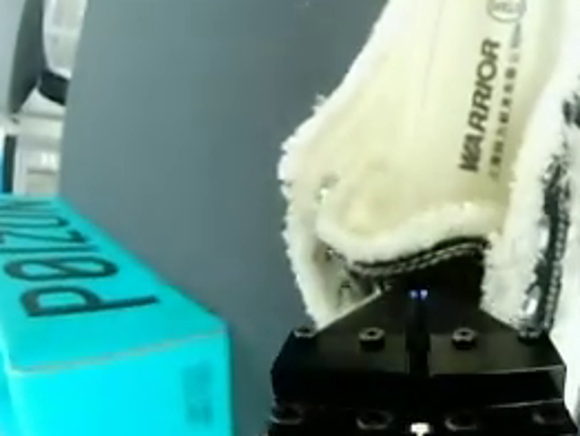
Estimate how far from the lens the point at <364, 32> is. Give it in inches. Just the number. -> 8.9
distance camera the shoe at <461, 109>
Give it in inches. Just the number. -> 5.5
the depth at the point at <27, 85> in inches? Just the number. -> 40.5
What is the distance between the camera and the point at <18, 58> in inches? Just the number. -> 38.8
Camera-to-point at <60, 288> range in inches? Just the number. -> 12.5
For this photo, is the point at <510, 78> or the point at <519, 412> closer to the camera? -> point at <519, 412>
